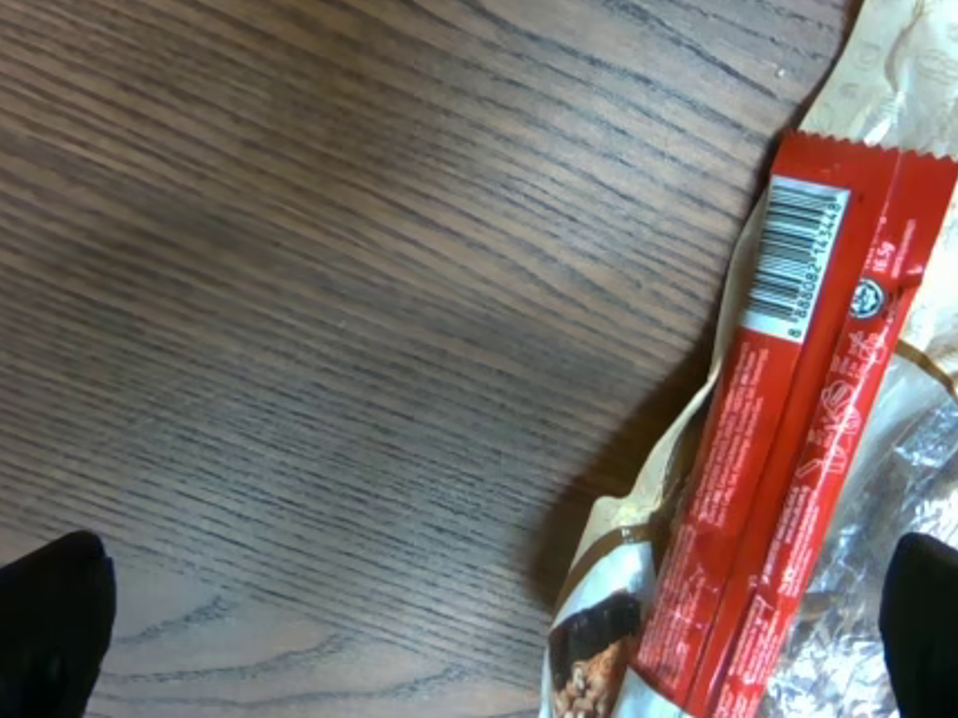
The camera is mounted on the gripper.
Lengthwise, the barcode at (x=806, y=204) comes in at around 3 cm.
